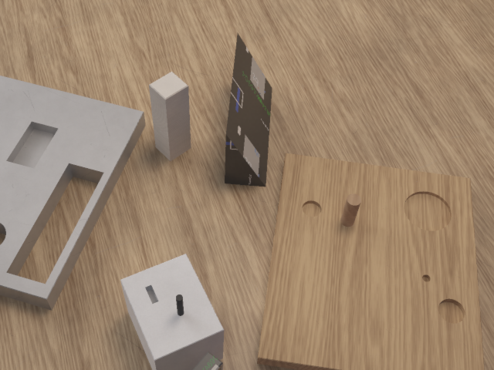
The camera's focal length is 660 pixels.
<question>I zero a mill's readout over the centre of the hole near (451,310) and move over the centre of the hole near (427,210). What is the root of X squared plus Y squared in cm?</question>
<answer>9.3</answer>
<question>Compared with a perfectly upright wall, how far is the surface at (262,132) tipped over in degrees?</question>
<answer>28</answer>
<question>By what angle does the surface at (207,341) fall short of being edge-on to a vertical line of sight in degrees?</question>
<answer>1</answer>
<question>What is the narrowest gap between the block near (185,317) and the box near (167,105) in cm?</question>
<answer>12.7</answer>
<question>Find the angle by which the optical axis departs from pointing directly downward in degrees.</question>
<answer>36</answer>
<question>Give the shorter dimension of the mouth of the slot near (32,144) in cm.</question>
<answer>2.6</answer>
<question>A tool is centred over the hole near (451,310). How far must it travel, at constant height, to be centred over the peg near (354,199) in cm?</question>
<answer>11.0</answer>
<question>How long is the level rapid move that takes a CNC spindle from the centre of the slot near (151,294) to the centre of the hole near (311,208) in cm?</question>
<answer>16.2</answer>
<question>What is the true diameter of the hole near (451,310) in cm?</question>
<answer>2.1</answer>
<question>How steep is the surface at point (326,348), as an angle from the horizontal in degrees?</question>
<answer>0</answer>
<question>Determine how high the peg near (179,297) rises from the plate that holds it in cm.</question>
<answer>2.4</answer>
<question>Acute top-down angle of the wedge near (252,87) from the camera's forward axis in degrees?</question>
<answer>0</answer>
